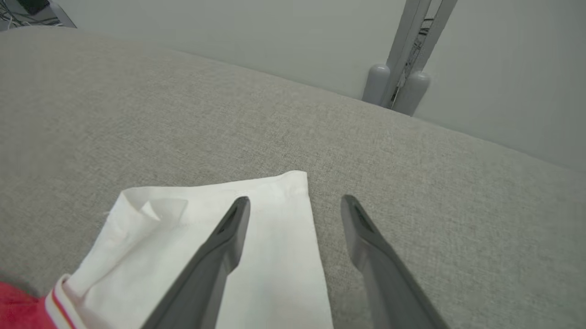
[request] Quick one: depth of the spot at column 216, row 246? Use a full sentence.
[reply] From the lens, the spot at column 216, row 246 is about 7.9 cm away.
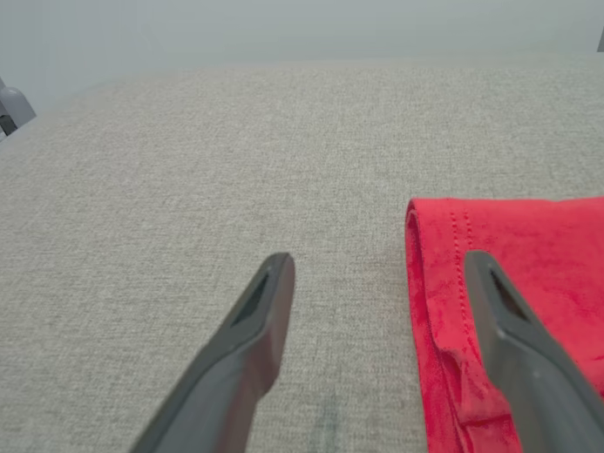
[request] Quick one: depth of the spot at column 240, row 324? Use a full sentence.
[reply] From the lens, the spot at column 240, row 324 is about 8.3 cm away.
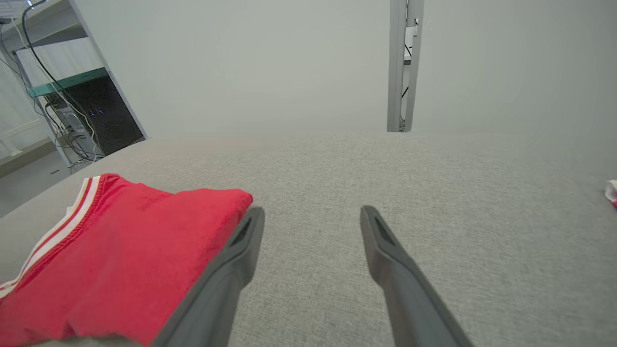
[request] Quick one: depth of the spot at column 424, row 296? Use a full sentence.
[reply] From the lens, the spot at column 424, row 296 is about 6.5 cm away.
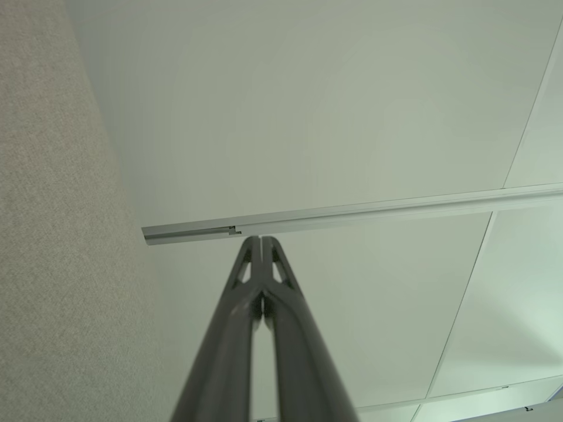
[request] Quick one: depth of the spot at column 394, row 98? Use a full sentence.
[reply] From the lens, the spot at column 394, row 98 is about 63.8 cm away.
